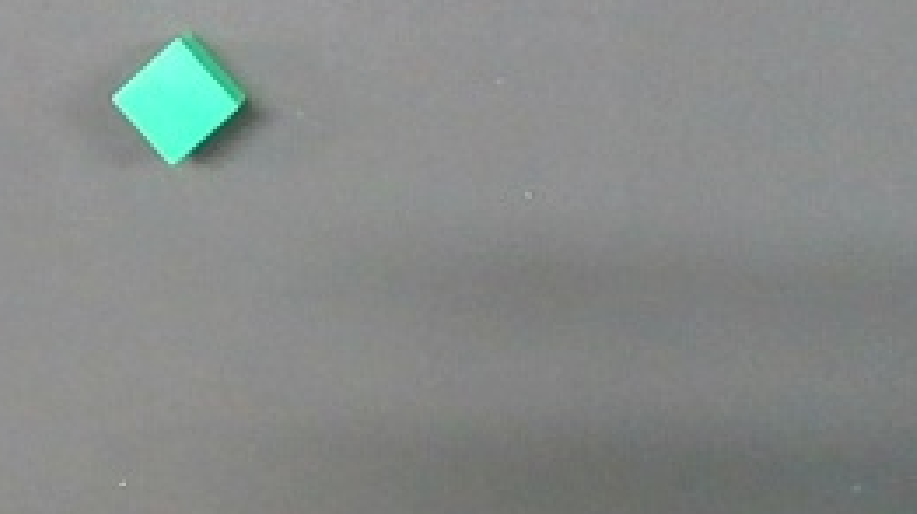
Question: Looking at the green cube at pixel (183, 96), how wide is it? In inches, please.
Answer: 1.6 inches or so.

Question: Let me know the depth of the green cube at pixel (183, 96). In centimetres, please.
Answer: Estimated at 51.5 centimetres.

